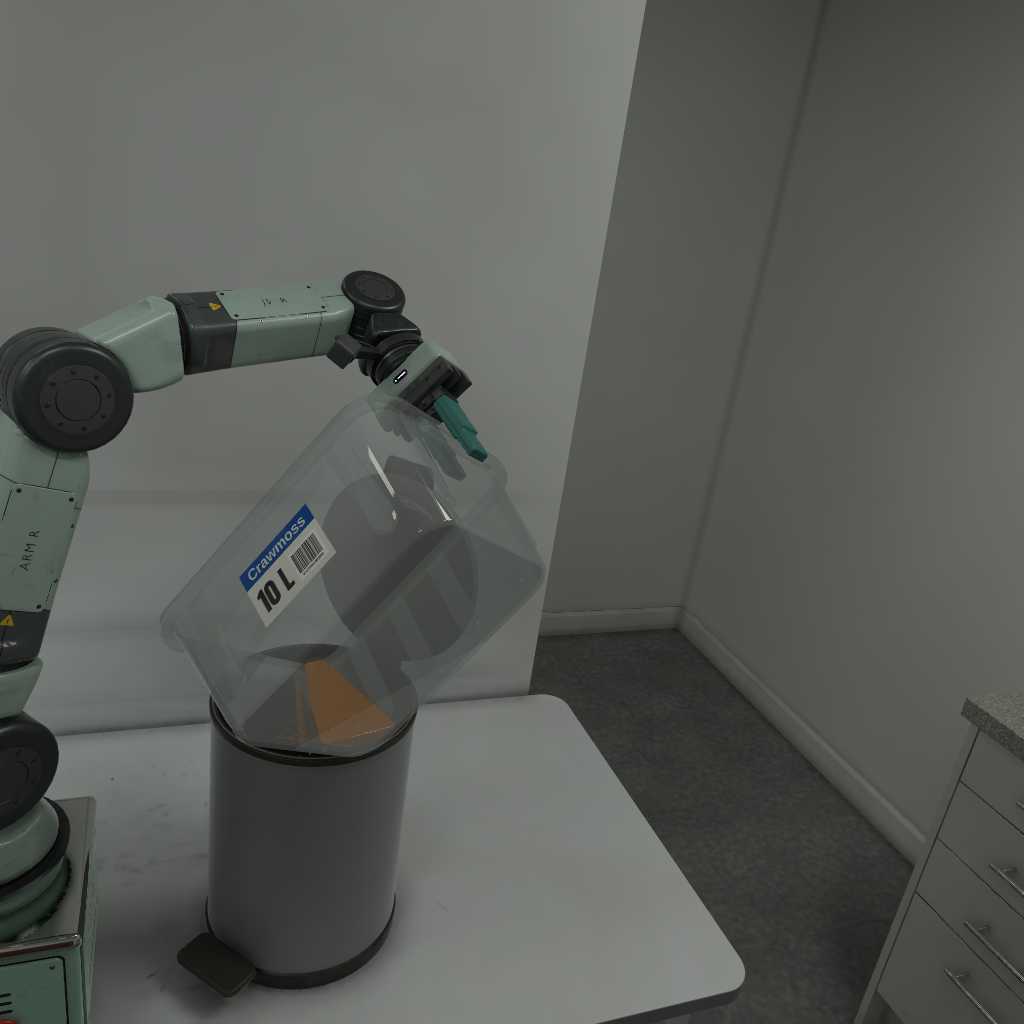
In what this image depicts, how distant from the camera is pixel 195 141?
46.99 inches

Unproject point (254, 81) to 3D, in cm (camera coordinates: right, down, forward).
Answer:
(-34.9, -58.3, 119.0)

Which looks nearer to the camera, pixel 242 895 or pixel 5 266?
pixel 242 895

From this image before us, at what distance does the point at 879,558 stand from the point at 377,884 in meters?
2.097

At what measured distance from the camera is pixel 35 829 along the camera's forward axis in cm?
85.3

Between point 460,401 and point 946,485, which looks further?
point 946,485

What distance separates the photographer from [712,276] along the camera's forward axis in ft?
10.421

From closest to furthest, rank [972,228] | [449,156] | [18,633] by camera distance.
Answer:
1. [18,633]
2. [449,156]
3. [972,228]

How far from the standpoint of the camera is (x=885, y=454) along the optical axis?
8.801ft

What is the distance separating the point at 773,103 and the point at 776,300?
25.84 inches

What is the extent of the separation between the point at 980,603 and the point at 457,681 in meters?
1.528

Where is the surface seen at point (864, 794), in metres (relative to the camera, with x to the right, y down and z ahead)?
(1.104, 0.885, 2.750)

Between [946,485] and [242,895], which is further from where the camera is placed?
[946,485]

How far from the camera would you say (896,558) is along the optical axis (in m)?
2.644

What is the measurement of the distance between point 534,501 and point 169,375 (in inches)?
33.99

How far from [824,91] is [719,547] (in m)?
1.657

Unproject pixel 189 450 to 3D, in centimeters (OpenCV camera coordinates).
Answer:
(-49.6, -9.5, 135.2)

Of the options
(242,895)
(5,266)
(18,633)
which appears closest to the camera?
(18,633)

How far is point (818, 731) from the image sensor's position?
2.964m

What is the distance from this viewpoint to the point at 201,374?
1.315 m

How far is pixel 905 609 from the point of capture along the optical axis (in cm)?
261.2

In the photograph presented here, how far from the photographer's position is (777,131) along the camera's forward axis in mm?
3042

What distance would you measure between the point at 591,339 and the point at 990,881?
80.57 inches
